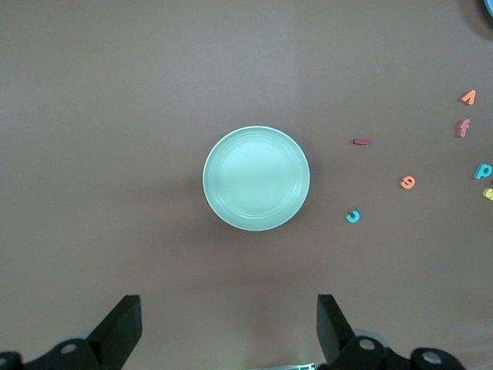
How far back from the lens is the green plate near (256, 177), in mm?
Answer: ~575 millimetres.
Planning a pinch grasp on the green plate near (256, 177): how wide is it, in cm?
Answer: ~19.8 centimetres.
